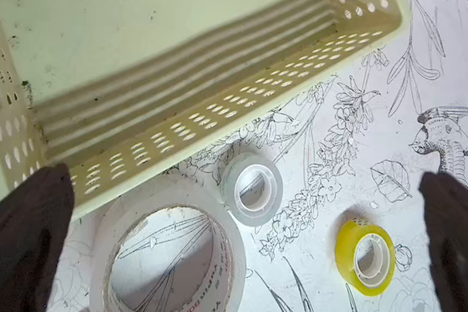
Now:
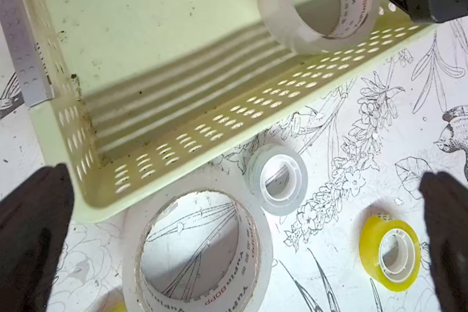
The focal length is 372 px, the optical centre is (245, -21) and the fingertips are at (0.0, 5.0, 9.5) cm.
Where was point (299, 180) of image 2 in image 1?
[274, 189]
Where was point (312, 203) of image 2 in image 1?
[288, 211]
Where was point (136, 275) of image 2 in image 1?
[104, 296]
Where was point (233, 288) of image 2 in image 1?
[206, 303]
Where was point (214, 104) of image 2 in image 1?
[174, 110]
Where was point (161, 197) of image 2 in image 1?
[131, 214]
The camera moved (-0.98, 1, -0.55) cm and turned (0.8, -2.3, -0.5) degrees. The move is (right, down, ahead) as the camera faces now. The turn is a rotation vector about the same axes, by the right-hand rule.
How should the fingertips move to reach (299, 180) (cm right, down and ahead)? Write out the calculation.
In image 1: (274, 189)
Lens distortion: small
Corrected for the turn = (274, 189) rotated by (-0.8, 2.3, 0.5) degrees = (287, 197)
Shift in y = 197 - 180 = 17 px
Pixels from centre = 197 - (-21) = 218 px
Depth = (focal length · move down - pixels from centre · move ahead) / shift = (372 · 1 - 218 · (-0.55)) / 17 = (372 - (-119.9)) / 17 = 491.9 / 17 = 28.9 cm
Right of the camera ≈ 4.2 cm
Down from the camera ≈ 14.6 cm
Offset = (right, down, depth) - fingertips = (4.2, 14.6, 28.9) - (0.0, 5.0, 9.5) = (4.2, 9.6, 19.4) cm
Would the fingertips close on that exact spot? no
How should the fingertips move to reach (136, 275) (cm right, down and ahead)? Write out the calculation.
In image 1: (104, 296)
Lens distortion: small
Corrected for the turn = (104, 296) rotated by (-0.8, 2.3, 0.5) degrees = (117, 299)
Shift in y = 299 - 275 = 24 px
Pixels from centre = 299 - (-21) = 320 px
Depth = (focal length · move down - pixels from centre · move ahead) / shift = (372 · 1 - 320 · (-0.55)) / 24 = (372 - (-176)) / 24 = 548 / 24 = 22.8 cm
Right of the camera ≈ -6.6 cm
Down from the camera ≈ 17.0 cm
Offset = (right, down, depth) - fingertips = (-6.6, 17.0, 22.8) - (0.0, 5.0, 9.5) = (-6.6, 12.0, 13.3) cm
Would the fingertips close on that exact spot? no
